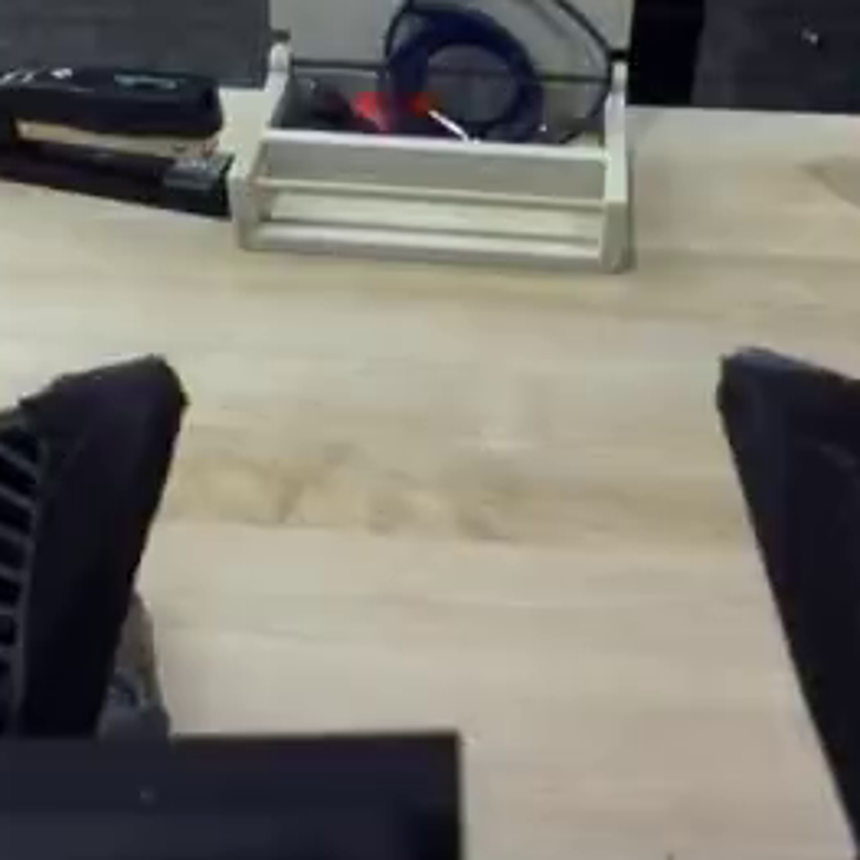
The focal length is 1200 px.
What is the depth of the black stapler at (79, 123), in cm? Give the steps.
Actual size ≈ 6.3 cm
Opposite edges: (68, 187), (89, 68)
Size in pixels = √((89 - 68)² + (187 - 68)²) = 121 px
Distance from the camera = focal length · actual size / size in pixels = 1200 · 6.3 / 121 = 62.5 cm
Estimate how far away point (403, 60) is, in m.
0.603
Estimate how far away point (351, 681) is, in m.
0.400
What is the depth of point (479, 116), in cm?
61.4
